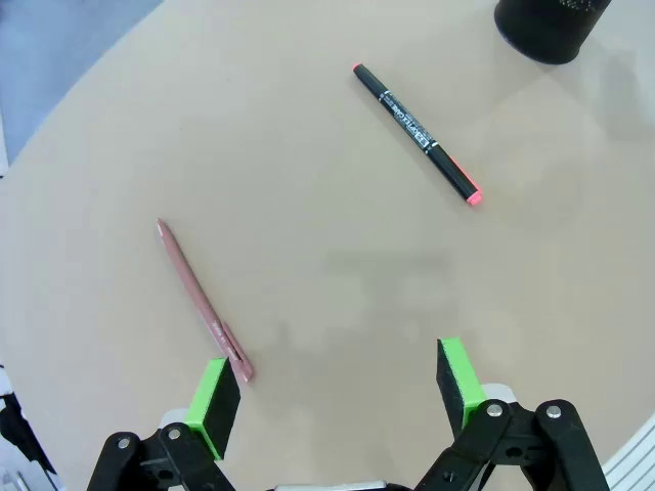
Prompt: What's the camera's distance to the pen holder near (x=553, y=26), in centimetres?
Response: 20.0 cm

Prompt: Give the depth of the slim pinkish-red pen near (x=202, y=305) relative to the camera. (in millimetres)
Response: 266 mm

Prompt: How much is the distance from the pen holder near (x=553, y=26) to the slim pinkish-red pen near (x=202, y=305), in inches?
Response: 13.3 in

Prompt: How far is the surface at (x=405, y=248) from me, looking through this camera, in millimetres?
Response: 249 mm

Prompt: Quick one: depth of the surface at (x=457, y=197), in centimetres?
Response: 24.7 cm

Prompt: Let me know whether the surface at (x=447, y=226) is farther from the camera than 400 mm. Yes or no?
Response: no

